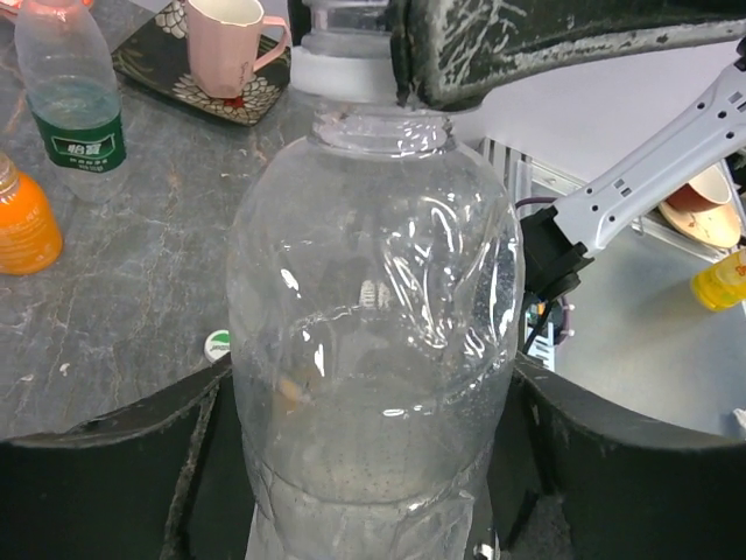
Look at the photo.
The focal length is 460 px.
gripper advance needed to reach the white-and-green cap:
0.148 m
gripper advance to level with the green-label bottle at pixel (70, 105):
0.261 m
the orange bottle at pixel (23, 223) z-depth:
0.362 m
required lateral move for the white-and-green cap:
Left
